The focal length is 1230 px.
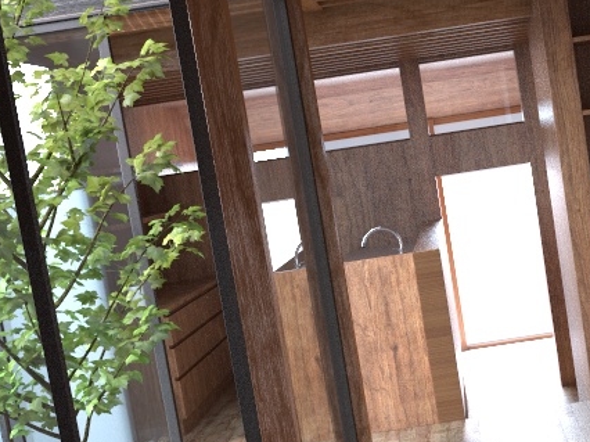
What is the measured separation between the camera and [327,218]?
5.68 metres

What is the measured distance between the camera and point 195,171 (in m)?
9.17

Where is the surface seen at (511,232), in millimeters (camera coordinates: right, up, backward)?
(1967, -95, -11060)

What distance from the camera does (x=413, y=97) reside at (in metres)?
8.90

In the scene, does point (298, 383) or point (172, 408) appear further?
point (172, 408)

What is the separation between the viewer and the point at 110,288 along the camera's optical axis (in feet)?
19.2

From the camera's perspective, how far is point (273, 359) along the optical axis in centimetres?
362

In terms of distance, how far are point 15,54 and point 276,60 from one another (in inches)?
41.6

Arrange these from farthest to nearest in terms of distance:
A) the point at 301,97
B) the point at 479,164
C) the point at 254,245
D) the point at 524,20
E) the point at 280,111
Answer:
1. the point at 479,164
2. the point at 524,20
3. the point at 301,97
4. the point at 280,111
5. the point at 254,245

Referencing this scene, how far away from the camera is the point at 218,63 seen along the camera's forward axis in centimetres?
358

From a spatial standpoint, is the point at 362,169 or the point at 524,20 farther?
the point at 362,169

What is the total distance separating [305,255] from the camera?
16.8ft

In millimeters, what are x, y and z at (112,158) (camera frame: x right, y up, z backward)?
(-818, 279, -5795)

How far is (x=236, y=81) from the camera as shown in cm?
358

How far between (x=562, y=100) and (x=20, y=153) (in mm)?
3404

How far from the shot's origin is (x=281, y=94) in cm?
519

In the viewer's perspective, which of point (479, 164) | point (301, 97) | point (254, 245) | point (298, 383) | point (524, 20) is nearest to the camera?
point (254, 245)

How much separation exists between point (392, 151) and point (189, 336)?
213 centimetres

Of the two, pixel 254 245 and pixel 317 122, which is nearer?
pixel 254 245

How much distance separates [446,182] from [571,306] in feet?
13.9

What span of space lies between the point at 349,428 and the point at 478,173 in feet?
18.8

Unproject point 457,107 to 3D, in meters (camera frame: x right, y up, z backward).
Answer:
(1.18, 0.83, -8.92)

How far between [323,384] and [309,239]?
666 millimetres
